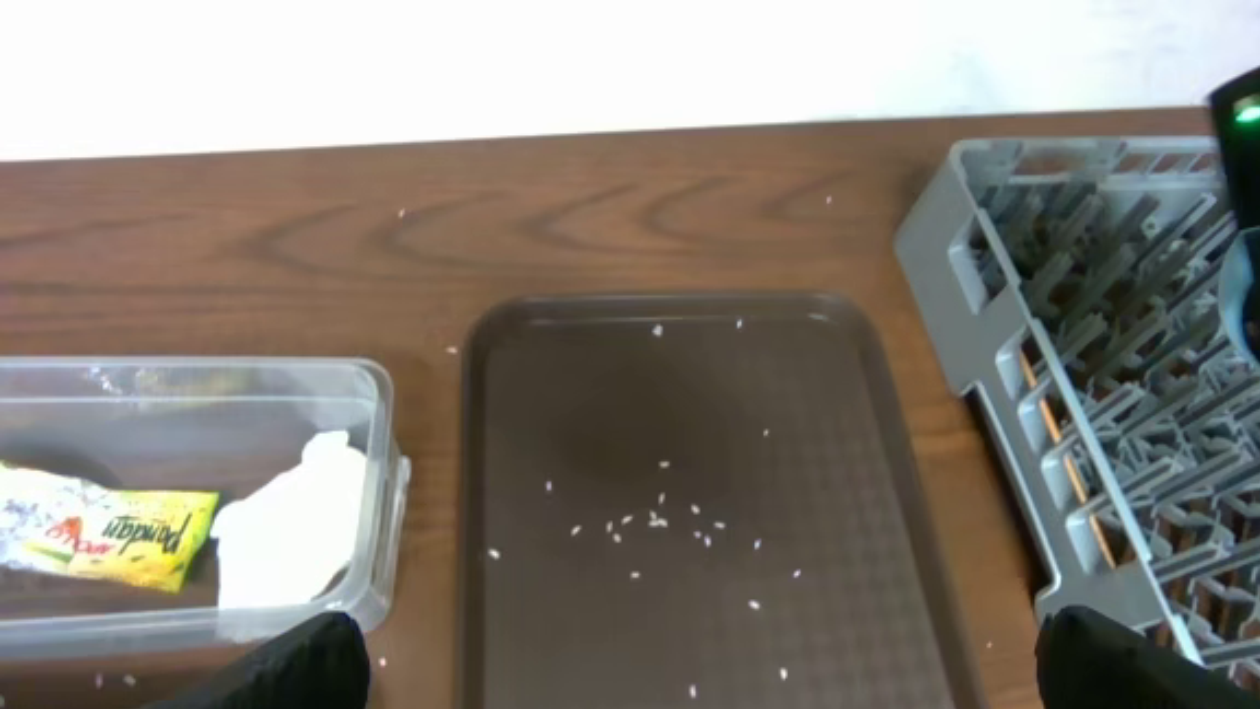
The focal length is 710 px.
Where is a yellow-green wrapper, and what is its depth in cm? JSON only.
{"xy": [110, 532], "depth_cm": 39.0}
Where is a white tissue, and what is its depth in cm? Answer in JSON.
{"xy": [287, 515], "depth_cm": 39.2}
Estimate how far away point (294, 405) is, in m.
0.391
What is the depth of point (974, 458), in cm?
51.3
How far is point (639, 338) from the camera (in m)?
0.515
